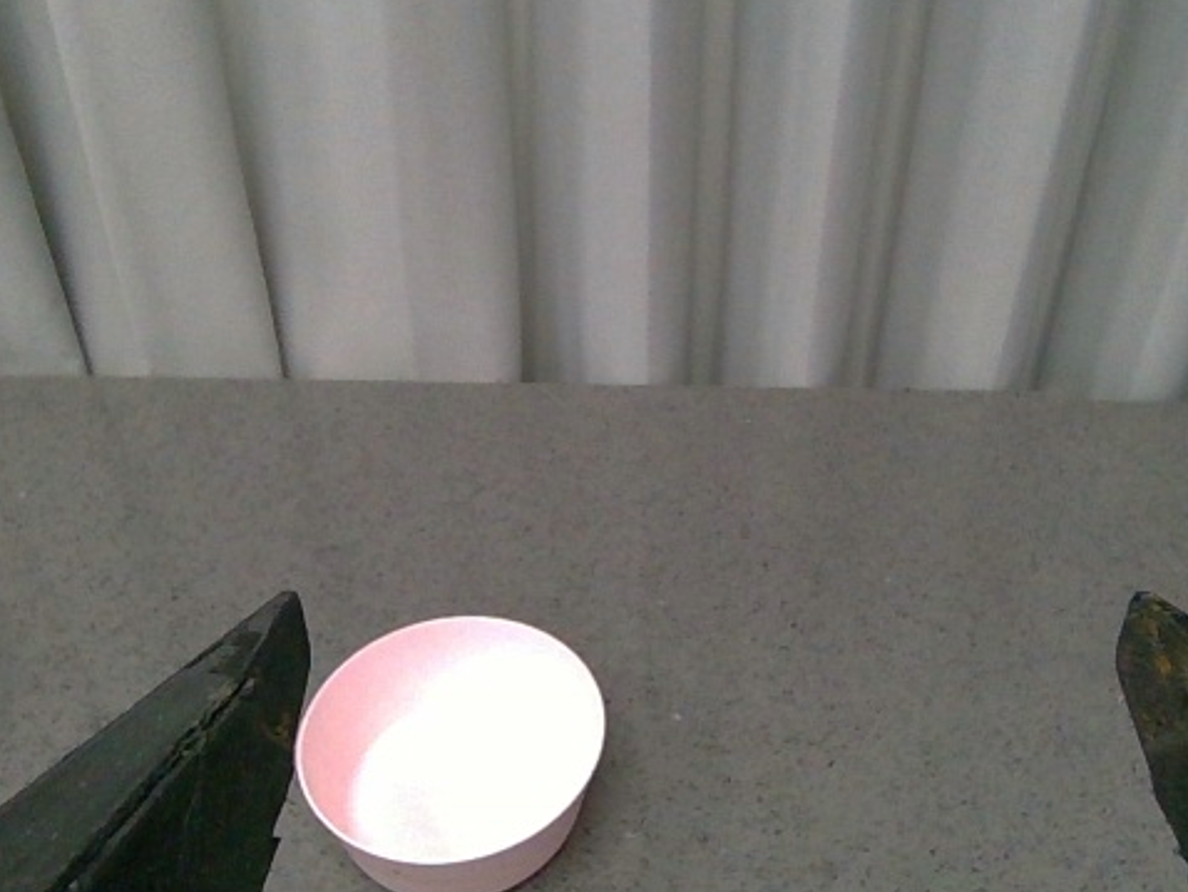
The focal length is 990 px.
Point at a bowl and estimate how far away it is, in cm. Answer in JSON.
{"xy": [448, 744], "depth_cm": 44.0}
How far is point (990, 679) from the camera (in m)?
0.479
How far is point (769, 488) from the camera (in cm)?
61.7
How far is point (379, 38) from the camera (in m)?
0.596
